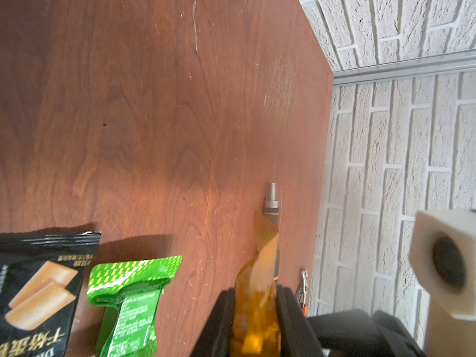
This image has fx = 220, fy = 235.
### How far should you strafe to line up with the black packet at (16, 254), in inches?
left: 5 in

